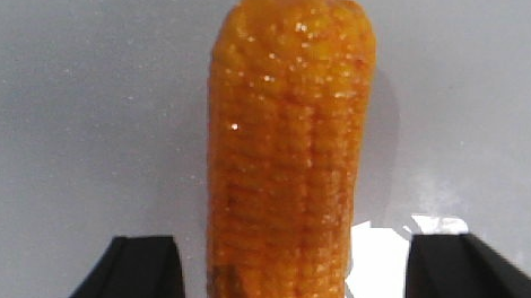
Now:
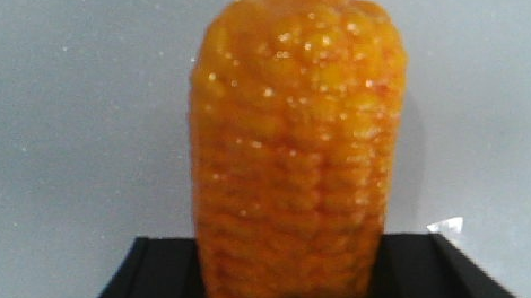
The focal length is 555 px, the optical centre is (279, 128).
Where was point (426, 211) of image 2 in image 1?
[397, 159]
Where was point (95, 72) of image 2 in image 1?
[123, 52]
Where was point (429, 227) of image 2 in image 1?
[399, 173]
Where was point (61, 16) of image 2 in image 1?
[96, 7]
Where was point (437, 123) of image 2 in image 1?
[401, 87]
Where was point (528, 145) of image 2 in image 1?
[475, 102]
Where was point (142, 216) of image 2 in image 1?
[163, 170]
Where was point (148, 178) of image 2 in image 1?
[167, 139]
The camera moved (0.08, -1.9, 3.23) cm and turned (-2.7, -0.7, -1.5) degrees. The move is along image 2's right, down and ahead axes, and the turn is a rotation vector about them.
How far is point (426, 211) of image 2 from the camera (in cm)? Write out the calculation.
In image 1: (397, 159)
Lens distortion: small
With the camera's turn undone = (397, 159) rotated by (2.7, 0.7, 1.5) degrees = (403, 136)
Parallax in y = 136 - 211 = -75 px
Pixels from centre = 136 - 128 = 8 px
Depth = (focal length * move down - pixels from centre * move ahead) / parallax = (555 * (-1.9) - 8 * 3.23) / (-75) = (-1054.5 - 25.84) / (-75) = -1080.34 / (-75) = 14.4 cm
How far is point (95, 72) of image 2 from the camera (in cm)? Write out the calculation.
In image 1: (123, 52)
Lens distortion: small
With the camera's turn undone = (123, 52) rotated by (2.7, 0.7, 1.5) degrees = (132, 21)
Parallax in y = 21 - 72 = -51 px
Pixels from centre = 21 - 128 = -107 px
Depth = (focal length * move down - pixels from centre * move ahead) / parallax = (555 * (-1.9) - (-107) * 3.23) / (-51) = (-1054.5 - (-345.61)) / (-51) = -708.89 / (-51) = 13.9 cm
